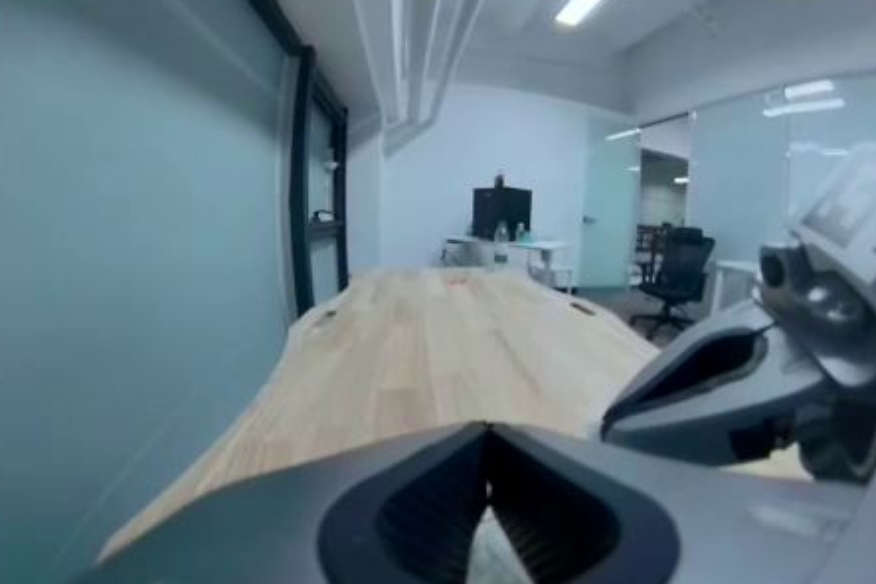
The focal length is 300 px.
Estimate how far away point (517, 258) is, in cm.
356.3
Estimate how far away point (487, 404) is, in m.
0.38
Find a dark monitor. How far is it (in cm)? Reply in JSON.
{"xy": [499, 206], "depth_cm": 250.5}
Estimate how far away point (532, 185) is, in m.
3.45
